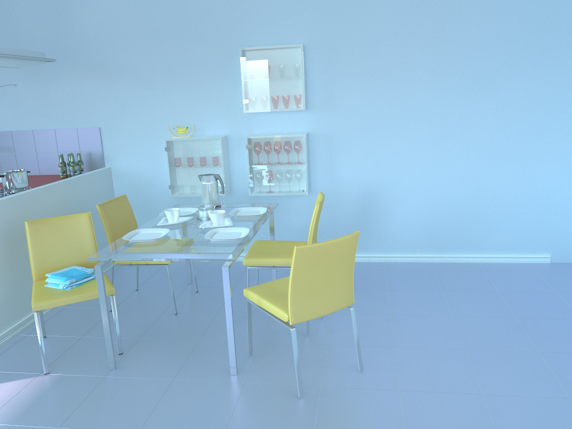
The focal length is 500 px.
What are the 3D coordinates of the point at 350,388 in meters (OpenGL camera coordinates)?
(0.29, -0.79, -2.24)

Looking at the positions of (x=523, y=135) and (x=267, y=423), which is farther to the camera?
(x=523, y=135)

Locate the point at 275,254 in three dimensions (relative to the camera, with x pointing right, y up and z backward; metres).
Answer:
(-0.07, -0.24, -2.97)

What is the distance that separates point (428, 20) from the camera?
3.42 m

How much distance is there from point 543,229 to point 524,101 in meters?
0.94

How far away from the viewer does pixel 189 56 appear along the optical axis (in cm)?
373

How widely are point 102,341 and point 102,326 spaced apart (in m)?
0.20

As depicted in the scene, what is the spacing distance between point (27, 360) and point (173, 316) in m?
0.82

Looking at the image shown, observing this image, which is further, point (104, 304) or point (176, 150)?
point (176, 150)

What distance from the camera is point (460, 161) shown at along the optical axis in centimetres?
362

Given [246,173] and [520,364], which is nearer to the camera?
[520,364]

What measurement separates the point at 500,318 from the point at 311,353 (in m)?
1.14

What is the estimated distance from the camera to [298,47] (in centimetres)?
344

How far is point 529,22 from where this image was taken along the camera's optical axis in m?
3.33

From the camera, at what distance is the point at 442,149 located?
361 cm

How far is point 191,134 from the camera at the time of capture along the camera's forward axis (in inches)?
152

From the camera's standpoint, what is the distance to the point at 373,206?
379 cm

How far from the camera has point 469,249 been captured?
12.3ft

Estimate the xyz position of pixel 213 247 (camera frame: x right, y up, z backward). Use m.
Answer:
(-0.36, -0.16, -2.44)

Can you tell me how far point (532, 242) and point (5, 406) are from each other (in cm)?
347

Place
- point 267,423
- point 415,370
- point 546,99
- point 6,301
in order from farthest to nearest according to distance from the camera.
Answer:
point 546,99 > point 6,301 > point 415,370 > point 267,423

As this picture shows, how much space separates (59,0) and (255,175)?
2.01 meters

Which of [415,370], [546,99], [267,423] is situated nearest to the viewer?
[267,423]
